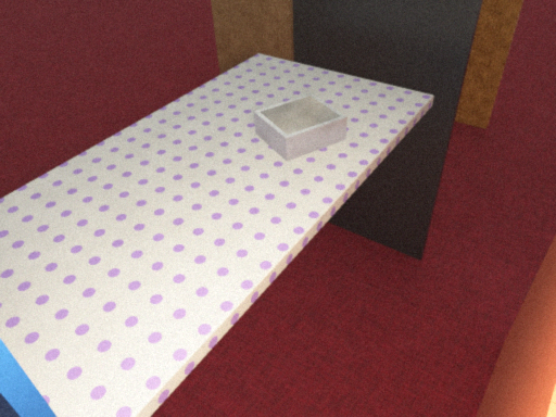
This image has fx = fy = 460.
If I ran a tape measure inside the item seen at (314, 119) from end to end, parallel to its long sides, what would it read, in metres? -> 0.124 m
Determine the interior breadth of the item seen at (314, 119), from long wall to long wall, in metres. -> 0.108 m
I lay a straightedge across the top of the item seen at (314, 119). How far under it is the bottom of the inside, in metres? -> 0.043 m
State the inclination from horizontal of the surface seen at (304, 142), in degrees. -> 90 deg
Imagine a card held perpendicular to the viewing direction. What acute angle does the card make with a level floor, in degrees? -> 50 deg
